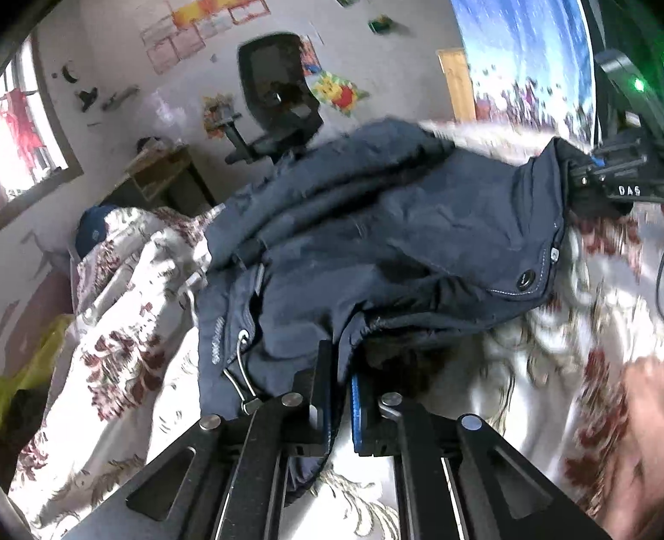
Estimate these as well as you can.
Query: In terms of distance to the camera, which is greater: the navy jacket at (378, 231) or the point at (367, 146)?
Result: the point at (367, 146)
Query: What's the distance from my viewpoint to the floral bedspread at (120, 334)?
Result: 29.1 cm
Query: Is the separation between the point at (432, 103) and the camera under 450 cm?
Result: yep
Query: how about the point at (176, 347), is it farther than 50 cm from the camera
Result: nope
